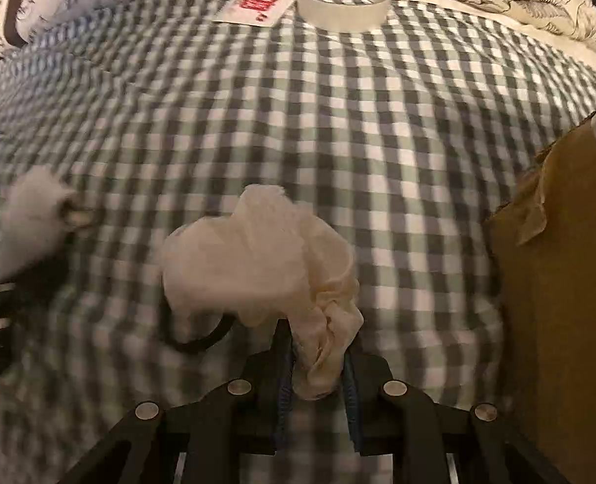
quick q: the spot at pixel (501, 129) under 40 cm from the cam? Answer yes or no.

Yes.

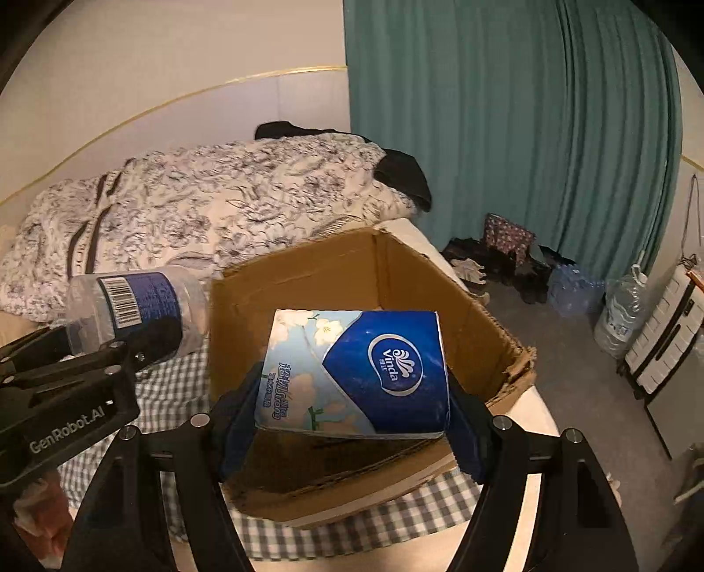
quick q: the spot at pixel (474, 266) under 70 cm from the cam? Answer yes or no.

No.

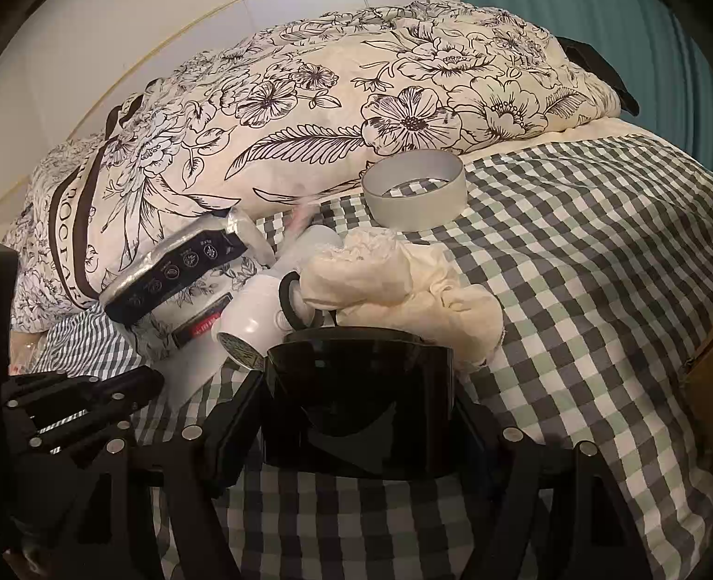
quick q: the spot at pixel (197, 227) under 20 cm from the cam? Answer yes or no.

Yes.

